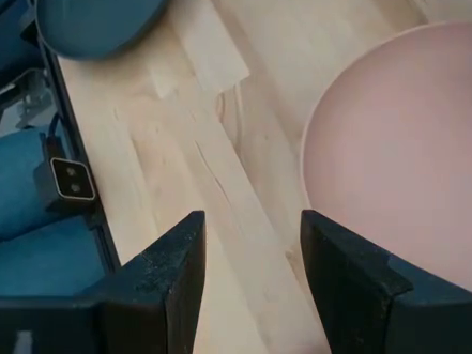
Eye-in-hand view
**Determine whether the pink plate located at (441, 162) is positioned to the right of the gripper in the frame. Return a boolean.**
True

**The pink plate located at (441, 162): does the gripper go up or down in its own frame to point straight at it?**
Down

